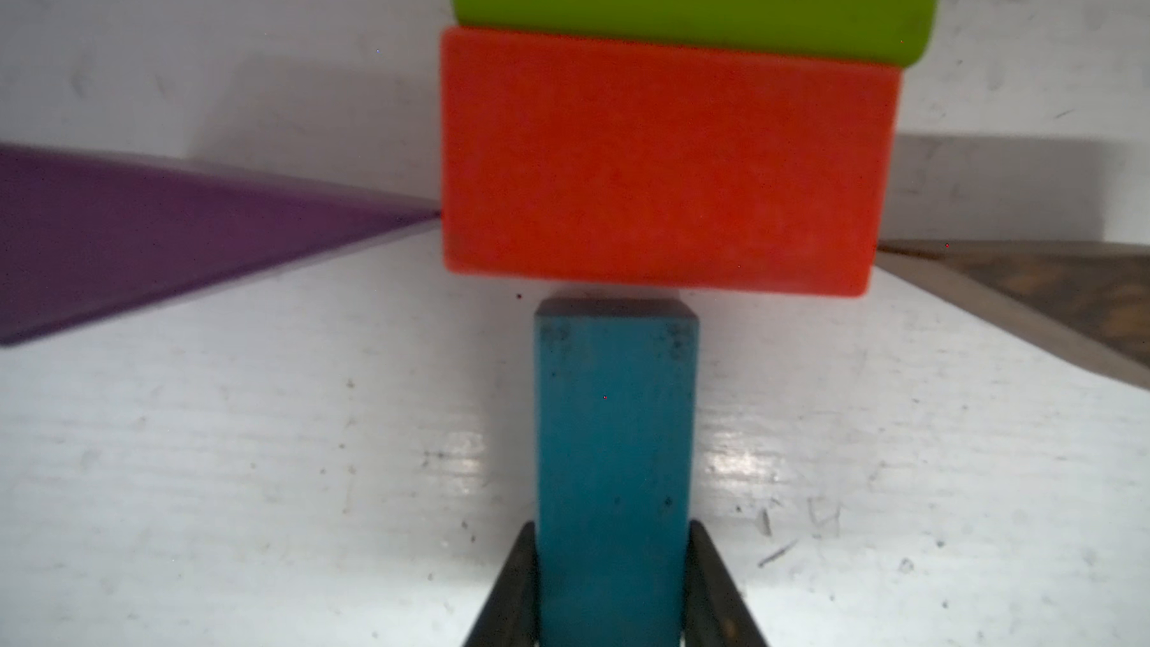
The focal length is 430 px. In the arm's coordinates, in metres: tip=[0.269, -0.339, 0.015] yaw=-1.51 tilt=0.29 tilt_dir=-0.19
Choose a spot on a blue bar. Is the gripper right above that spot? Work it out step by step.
Blue bar: pixel (614, 425)
Spot straight below the gripper: (609, 540)
Error right in the image ≈ 0.000 m
Error up in the image ≈ 0.031 m
Image right, in the arm's axes = (cos(yaw), sin(yaw)) = (cos(-1.51), sin(-1.51)) = (0.061, -0.998)
Image up, in the arm's axes = (-sin(yaw), cos(yaw)) = (0.998, 0.061)
Move = error right × image right + error up × image up = 0.000 × (0.061, -0.998) + 0.031 × (0.998, 0.061) = (0.031, 0.002) m
Goal = tip + move = (0.269, -0.339) + (0.031, 0.002) = (0.300, -0.337) m
Distance to move = √(0.031² + 0.002²) = 0.031 m
Lined up (within 0.02 m)? 0.031 ≥ 0.02, so no
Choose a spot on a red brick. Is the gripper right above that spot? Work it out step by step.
Red brick: pixel (663, 160)
Spot straight below the gripper: (609, 540)
Error right in the image ≈ 0.005 m
Error up in the image ≈ 0.073 m
Image right, in the arm's axes = (cos(yaw), sin(yaw)) = (cos(-1.51), sin(-1.51)) = (0.061, -0.998)
Image up, in the arm's axes = (-sin(yaw), cos(yaw)) = (0.998, 0.061)
Move = error right × image right + error up × image up = 0.005 × (0.061, -0.998) + 0.073 × (0.998, 0.061) = (0.073, -0.001) m
Goal = tip + move = (0.269, -0.339) + (0.073, -0.001) = (0.342, -0.340) m
Distance to move = √(0.073² + (-0.001)²) = 0.073 m
Lined up (within 0.02 m)? 0.073 ≥ 0.02, so no
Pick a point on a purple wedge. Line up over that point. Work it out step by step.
Purple wedge: pixel (165, 234)
Spot straight below the gripper: (609, 540)
Error right in the image ≈ -0.059 m
Error up in the image ≈ 0.065 m
Image right, in the arm's axes = (cos(yaw), sin(yaw)) = (cos(-1.51), sin(-1.51)) = (0.061, -0.998)
Image up, in the arm's axes = (-sin(yaw), cos(yaw)) = (0.998, 0.061)
Move = error right × image right + error up × image up = -0.059 × (0.061, -0.998) + 0.065 × (0.998, 0.061) = (0.061, 0.063) m
Goal = tip + move = (0.269, -0.339) + (0.061, 0.063) = (0.330, -0.276) m
Distance to move = √(0.061² + 0.063²) = 0.088 m
Lined up already (within 0.02 m)? 0.088 ≥ 0.02, so no
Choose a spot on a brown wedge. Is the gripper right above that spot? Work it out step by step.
Brown wedge: pixel (1091, 306)
Spot straight below the gripper: (609, 540)
Error right in the image ≈ 0.068 m
Error up in the image ≈ 0.054 m
Image right, in the arm's axes = (cos(yaw), sin(yaw)) = (cos(-1.51), sin(-1.51)) = (0.061, -0.998)
Image up, in the arm's axes = (-sin(yaw), cos(yaw)) = (0.998, 0.061)
Move = error right × image right + error up × image up = 0.068 × (0.061, -0.998) + 0.054 × (0.998, 0.061) = (0.058, -0.065) m
Goal = tip + move = (0.269, -0.339) + (0.058, -0.065) = (0.327, -0.404) m
Distance to move = √(0.058² + (-0.065)²) = 0.087 m
Lined up (within 0.02 m)? 0.087 ≥ 0.02, so no
